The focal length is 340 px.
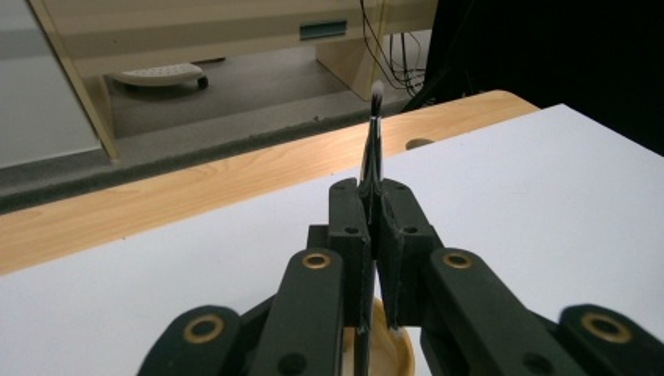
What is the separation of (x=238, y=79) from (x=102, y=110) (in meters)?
0.71

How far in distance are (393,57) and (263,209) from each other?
5.401 feet

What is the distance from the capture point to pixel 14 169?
3.900ft

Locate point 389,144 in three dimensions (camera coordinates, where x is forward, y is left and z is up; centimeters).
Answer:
(44.2, -7.4, 5.6)

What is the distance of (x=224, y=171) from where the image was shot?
385mm

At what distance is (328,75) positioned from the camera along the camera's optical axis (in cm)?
193.4

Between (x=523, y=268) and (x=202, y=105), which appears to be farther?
(x=202, y=105)

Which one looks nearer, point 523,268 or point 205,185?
point 523,268

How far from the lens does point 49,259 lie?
11.35 inches

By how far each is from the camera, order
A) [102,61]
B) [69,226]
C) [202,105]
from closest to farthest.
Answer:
[69,226] < [102,61] < [202,105]

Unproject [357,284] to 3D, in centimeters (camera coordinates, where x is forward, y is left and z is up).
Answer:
(8.1, -0.6, -2.3)

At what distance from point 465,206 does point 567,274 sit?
10.2 cm

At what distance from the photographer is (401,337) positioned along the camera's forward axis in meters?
0.16

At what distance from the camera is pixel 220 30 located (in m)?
1.21

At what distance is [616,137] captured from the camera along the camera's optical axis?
1.496 feet

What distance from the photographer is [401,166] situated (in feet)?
1.25

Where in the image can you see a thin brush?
[373, 133]

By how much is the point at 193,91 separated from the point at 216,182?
1.54 metres
